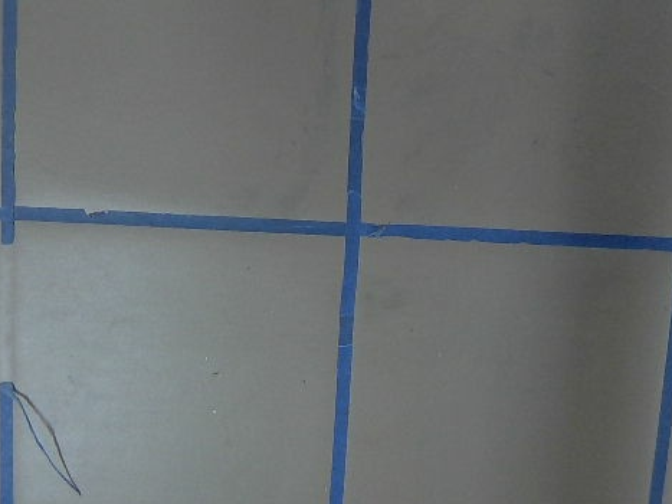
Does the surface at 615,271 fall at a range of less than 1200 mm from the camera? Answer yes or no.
Yes.
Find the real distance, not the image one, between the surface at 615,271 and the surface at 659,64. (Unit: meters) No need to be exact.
It comes to 0.15 m.
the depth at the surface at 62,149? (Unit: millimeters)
It's roughly 469 mm from the lens.
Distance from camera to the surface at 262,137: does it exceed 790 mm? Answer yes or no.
No.
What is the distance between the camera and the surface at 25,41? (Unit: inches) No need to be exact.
I'd say 18 in.
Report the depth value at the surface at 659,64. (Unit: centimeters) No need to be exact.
The depth is 48 cm.
